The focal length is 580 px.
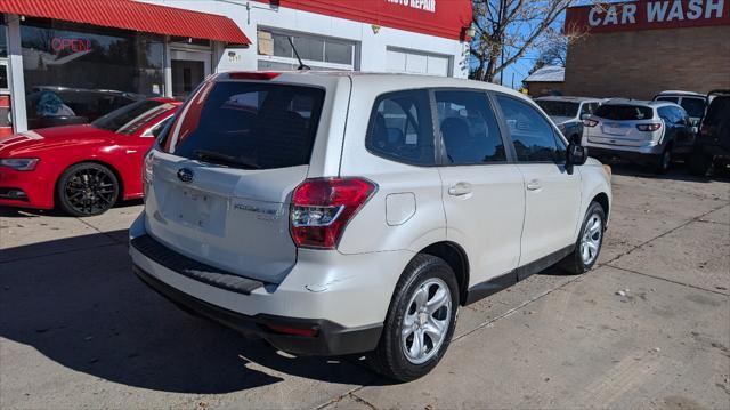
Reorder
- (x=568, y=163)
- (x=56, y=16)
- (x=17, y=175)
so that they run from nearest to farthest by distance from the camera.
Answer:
(x=568, y=163), (x=17, y=175), (x=56, y=16)

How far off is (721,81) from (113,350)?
25.5 metres

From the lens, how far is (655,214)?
349 inches

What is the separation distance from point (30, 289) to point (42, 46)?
721 cm

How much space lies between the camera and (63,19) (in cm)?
932

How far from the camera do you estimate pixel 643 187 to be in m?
11.5

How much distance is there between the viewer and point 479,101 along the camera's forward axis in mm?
4074

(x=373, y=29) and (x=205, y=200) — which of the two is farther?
(x=373, y=29)

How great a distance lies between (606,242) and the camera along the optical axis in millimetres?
7059

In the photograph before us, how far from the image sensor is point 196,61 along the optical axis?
41.0ft

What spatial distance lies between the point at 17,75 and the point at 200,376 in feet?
28.6

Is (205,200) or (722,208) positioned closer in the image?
(205,200)

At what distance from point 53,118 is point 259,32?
4.80m

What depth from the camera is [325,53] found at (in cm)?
1461

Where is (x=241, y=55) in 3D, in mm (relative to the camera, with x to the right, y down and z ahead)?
(-2766, -3340, 12906)

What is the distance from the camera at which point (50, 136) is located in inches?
276

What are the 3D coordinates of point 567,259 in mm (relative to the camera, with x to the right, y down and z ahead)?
(1934, 523, 5516)

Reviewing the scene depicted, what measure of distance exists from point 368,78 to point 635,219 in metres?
6.51

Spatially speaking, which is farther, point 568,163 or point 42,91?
point 42,91

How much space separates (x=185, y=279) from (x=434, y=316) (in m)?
1.49

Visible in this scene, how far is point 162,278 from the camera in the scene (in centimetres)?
337

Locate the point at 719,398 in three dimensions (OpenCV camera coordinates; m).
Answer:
(2.14, 1.16, 3.49)

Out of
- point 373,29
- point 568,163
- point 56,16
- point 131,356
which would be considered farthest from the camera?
point 373,29
